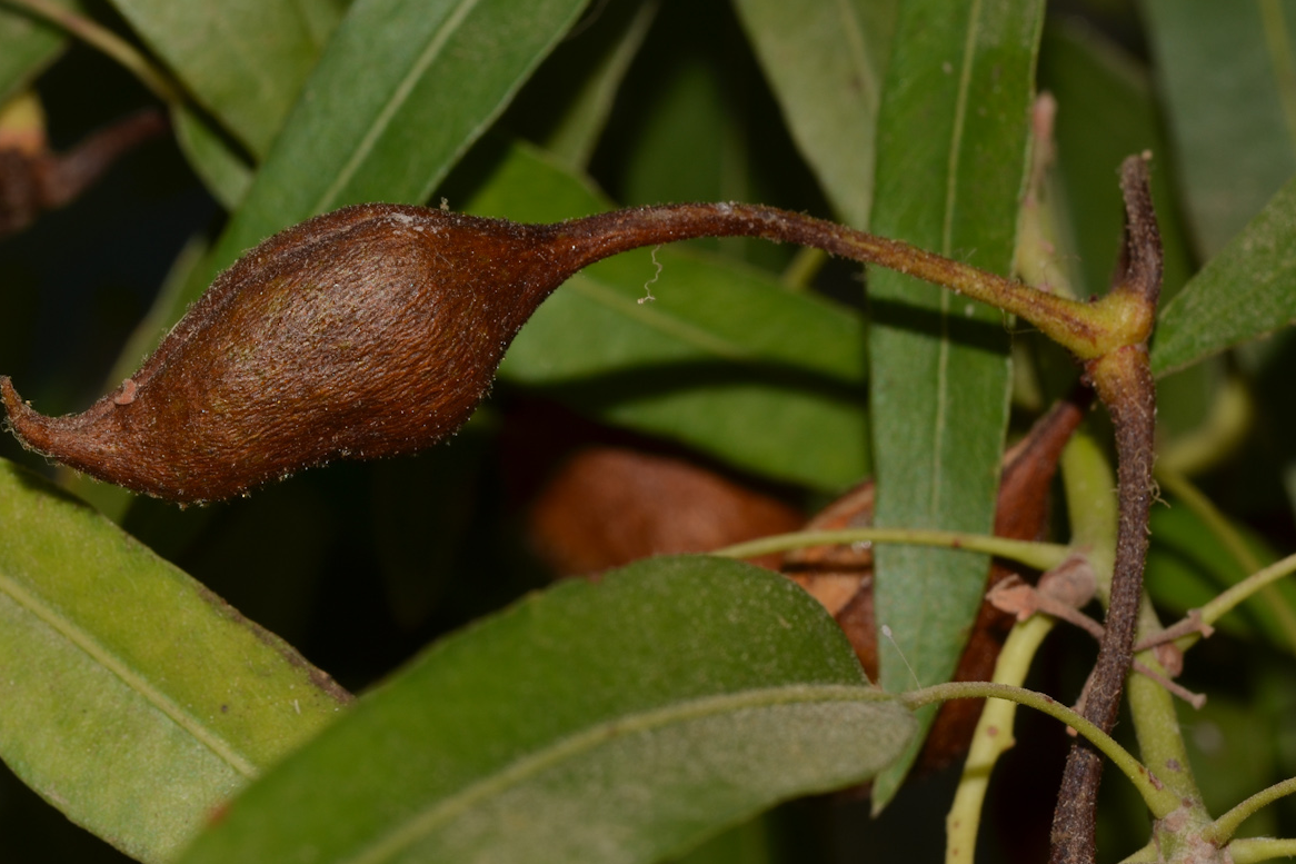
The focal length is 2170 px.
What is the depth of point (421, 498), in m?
0.145
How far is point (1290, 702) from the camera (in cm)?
15.1
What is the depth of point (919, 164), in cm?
12.0
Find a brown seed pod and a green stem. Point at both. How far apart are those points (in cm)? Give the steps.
Brown seed pod: at (378, 338), depth ≈ 9.8 cm
Green stem: at (905, 538), depth ≈ 11.3 cm
Difference across the image ≈ 2.8 cm
Depth difference = 11.3 - 9.8 = 1.5 cm
Straight-line distance = √(difference across the image² + depth difference²) = √(2.8² + 1.5²) = 3.2 cm
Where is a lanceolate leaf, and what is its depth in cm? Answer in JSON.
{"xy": [60, 635], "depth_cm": 10.9}
